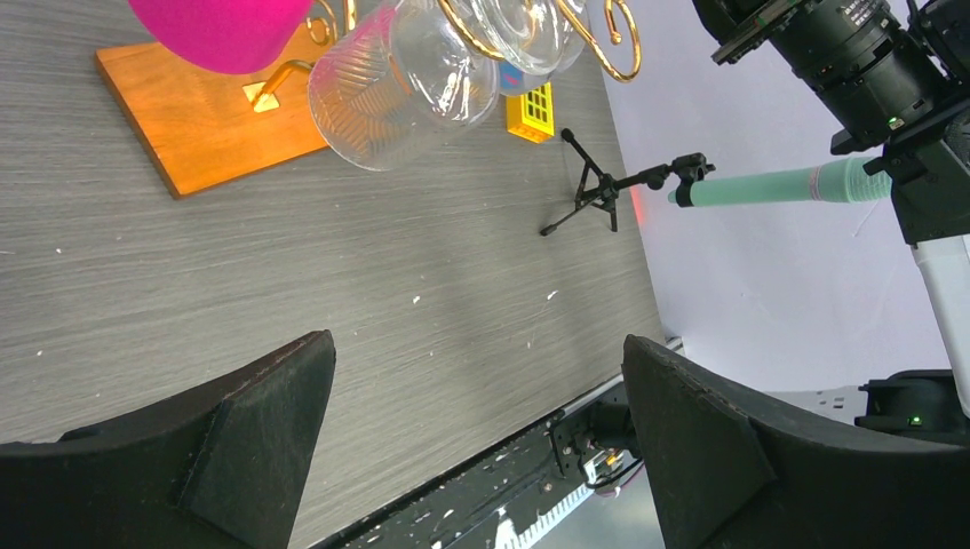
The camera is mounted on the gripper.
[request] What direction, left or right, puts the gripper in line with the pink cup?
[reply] Left
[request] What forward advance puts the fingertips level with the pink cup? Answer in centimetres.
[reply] 16.4 centimetres
